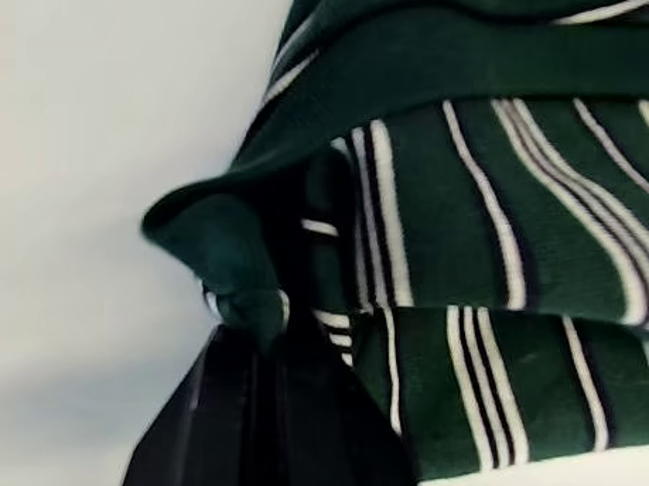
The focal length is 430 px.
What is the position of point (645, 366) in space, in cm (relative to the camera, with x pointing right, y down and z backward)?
(7.4, 2.9, -10.6)

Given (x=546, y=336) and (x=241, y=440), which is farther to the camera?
(x=546, y=336)

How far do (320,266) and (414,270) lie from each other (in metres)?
0.020

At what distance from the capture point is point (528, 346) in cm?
10.4

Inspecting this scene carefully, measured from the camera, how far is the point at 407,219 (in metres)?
0.095

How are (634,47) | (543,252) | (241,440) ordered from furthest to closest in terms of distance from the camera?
(634,47) → (543,252) → (241,440)

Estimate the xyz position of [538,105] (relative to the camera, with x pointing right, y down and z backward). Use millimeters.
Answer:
(56, -36, -121)

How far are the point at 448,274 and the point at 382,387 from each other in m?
0.029

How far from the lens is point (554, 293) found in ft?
0.303

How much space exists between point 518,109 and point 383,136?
0.040 m

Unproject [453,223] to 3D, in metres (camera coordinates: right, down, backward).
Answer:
(0.027, -0.004, -0.095)

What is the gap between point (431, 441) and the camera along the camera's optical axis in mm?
98

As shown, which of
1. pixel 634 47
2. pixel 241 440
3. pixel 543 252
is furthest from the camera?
pixel 634 47

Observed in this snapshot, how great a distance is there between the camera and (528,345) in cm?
10.4

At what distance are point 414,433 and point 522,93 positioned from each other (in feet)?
0.295

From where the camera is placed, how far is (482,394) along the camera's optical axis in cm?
10.1

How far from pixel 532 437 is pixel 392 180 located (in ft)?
0.222

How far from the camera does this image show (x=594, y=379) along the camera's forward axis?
0.342 ft

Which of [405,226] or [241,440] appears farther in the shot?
[405,226]

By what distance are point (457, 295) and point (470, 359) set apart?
0.064ft

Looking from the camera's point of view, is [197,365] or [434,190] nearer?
[197,365]

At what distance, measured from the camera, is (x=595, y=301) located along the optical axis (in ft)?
0.306

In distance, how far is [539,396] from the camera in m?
0.103
